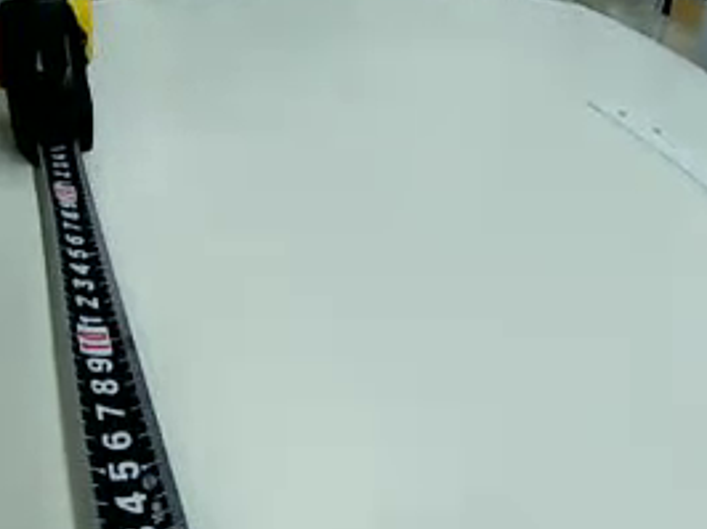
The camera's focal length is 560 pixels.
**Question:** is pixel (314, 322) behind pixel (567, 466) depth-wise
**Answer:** Yep

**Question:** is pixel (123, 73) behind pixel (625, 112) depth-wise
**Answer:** Nope

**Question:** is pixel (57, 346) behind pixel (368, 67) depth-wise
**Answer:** Nope

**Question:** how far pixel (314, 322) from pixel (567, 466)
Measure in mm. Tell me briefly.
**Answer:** 102 mm or so.

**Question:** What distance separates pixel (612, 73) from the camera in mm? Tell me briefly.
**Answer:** The camera is 581 mm from pixel (612, 73).

